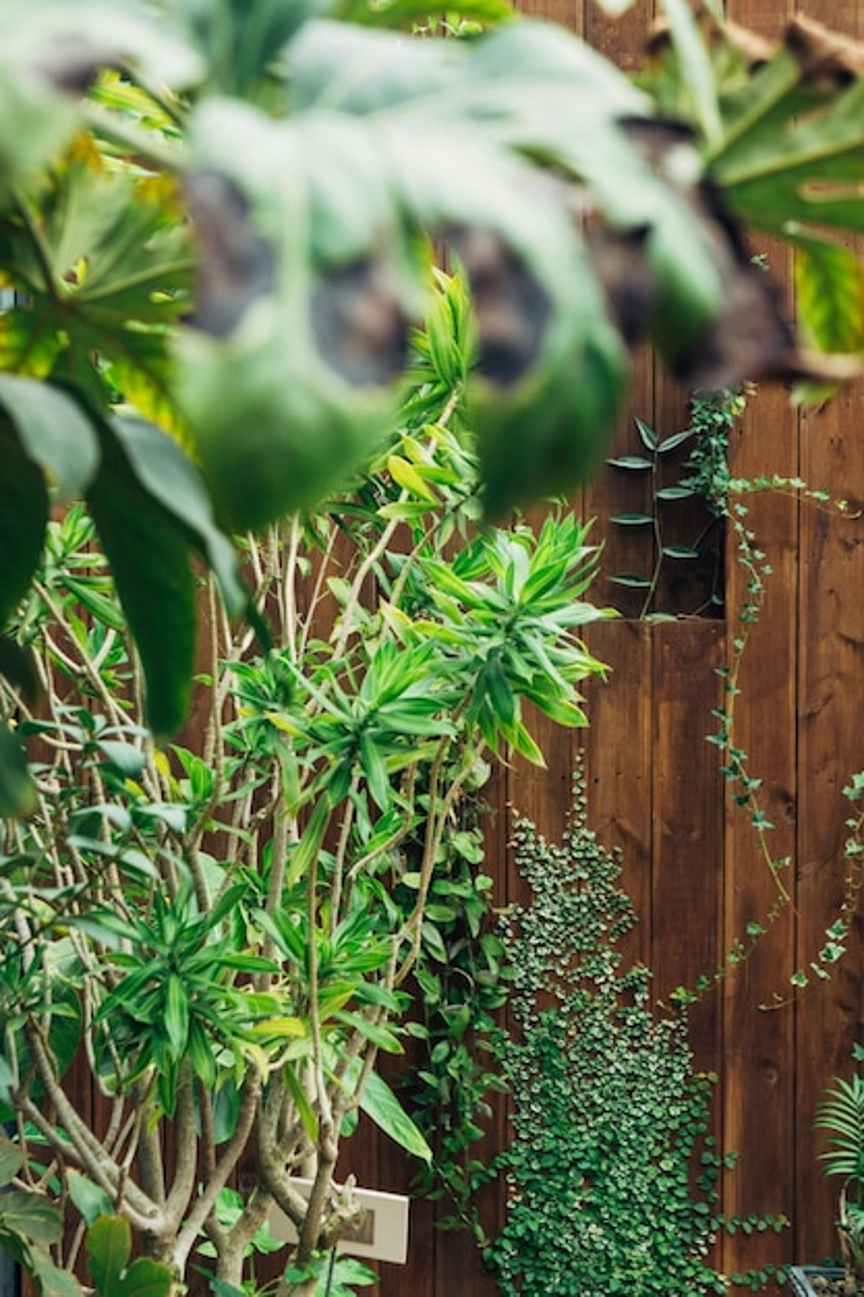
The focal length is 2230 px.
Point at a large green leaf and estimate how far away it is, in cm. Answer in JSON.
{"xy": [150, 581], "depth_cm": 121.0}
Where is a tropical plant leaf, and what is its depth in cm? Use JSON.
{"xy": [183, 502], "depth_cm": 111.0}
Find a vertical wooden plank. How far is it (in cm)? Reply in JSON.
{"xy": [749, 865], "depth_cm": 310.4}
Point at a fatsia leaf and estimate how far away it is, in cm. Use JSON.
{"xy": [282, 336], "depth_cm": 94.4}
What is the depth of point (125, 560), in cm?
120.7
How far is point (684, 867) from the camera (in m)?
3.11
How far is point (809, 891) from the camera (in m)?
3.10
